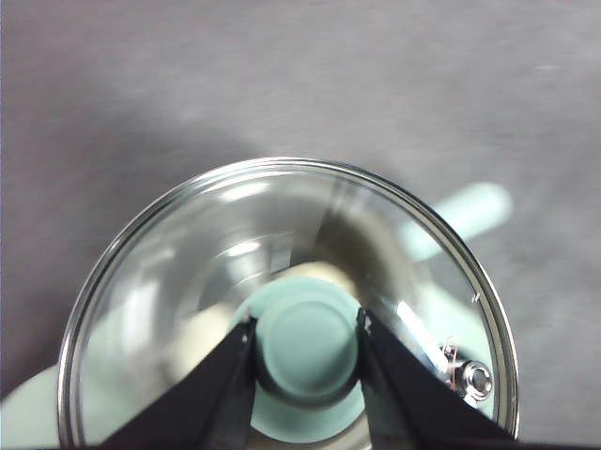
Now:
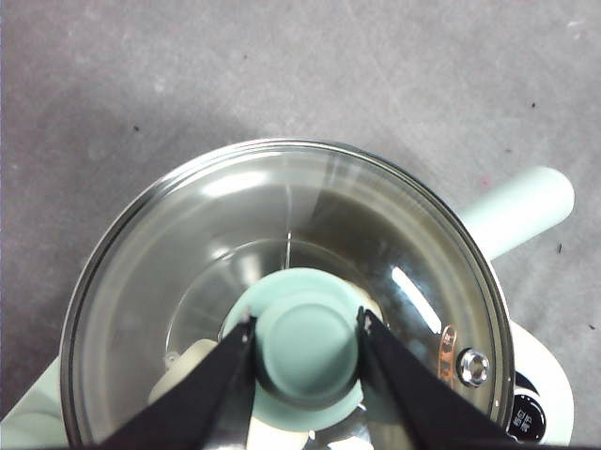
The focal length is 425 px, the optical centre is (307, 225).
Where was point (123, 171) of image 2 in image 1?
[161, 179]
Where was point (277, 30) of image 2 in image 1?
[291, 70]
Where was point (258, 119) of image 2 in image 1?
[271, 141]
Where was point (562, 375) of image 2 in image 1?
hidden
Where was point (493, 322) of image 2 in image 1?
moved
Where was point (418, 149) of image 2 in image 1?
[403, 170]
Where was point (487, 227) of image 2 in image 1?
hidden
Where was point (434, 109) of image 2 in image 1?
[419, 137]
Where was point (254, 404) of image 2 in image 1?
moved
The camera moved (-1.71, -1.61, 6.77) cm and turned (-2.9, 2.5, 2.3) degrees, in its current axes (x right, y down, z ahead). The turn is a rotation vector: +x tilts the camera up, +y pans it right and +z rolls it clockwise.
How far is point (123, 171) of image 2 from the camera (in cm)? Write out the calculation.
In image 1: (161, 179)
Lens distortion: small
Corrected for the turn = (161, 179) rotated by (2.9, -2.5, -2.3) degrees = (137, 163)
Shift in x = 137 - 123 = 14 px
Pixels from centre = 137 - 307 = -170 px
Depth = (focal length * move right - pixels from centre * move ahead) / shift = (425 * (-1.71) - (-170) * 6.77) / 14 = (-726.75 - (-1150.9)) / 14 = 424.15 / 14 = 30.3 cm
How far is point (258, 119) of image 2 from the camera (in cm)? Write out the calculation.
In image 1: (271, 141)
Lens distortion: small
Corrected for the turn = (271, 141) rotated by (2.9, -2.5, -2.3) degrees = (248, 120)
Shift in x = 248 - 258 = -10 px
Pixels from centre = 248 - 307 = -59 px
Depth = (focal length * move right - pixels from centre * move ahead) / shift = (425 * (-1.71) - (-59) * 6.77) / (-10) = (-726.75 - (-399.43)) / (-10) = -327.32 / (-10) = 32.7 cm
